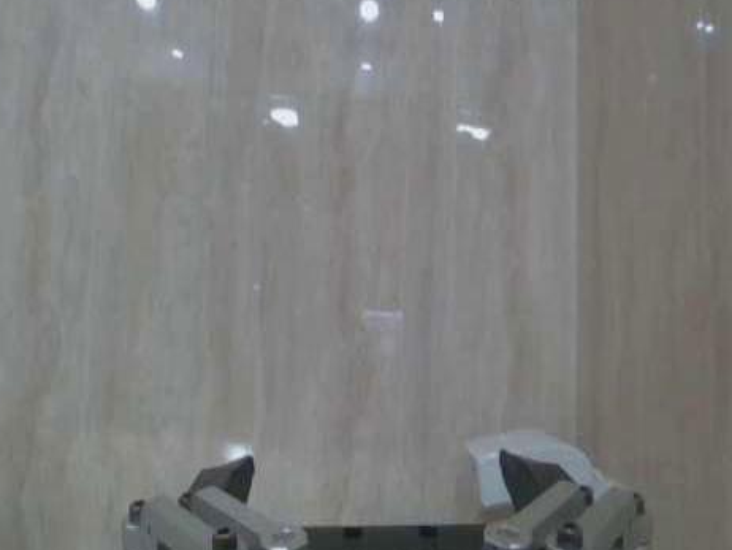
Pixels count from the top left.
Does point 244,152 fall at a range of less than 100 cm from the camera? Yes or no?
Answer:
Yes.
Say whether point 414,363 is located less than 30 cm from the camera that shot this. Yes or no?
Answer:
No.
Quick one: depth of point 129,279? Use a full sentence.
Answer:
From the viewpoint of this photo, point 129,279 is 62.7 cm away.
Using depth, how far is point 580,81 from point 244,152? Use a full sentence.
Answer:
Point 244,152 lies at a distance from point 580,81 of about 41.9 cm.
